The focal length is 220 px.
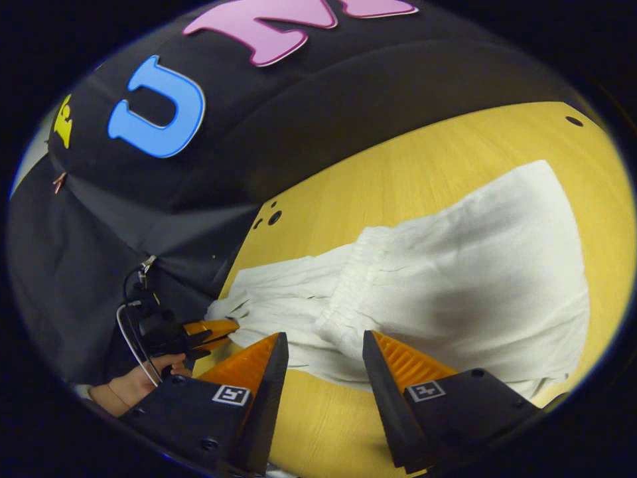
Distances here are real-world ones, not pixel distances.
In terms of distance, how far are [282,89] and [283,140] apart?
6.23 inches

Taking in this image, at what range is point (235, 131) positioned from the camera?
421 millimetres

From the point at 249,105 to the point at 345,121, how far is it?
0.222 metres

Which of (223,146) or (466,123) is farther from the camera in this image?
(223,146)

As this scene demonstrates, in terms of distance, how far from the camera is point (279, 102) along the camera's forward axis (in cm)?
36.2

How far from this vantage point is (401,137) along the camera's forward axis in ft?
1.494

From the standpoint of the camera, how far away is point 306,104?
0.373 meters

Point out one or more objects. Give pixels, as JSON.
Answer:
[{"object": "elastic waistband", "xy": [350, 289]}, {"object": "trousers", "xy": [479, 279]}]

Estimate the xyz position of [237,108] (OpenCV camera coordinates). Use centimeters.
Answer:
(-17.9, -32.6, 35.8)

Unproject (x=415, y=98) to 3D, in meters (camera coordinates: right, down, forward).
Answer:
(0.215, -0.359, 0.339)

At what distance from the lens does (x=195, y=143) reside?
1.399 feet

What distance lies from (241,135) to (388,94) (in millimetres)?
358

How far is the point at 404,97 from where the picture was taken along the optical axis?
0.343 m

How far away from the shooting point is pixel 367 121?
424 mm

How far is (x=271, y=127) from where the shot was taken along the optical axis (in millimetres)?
429

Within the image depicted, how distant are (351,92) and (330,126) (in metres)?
0.113
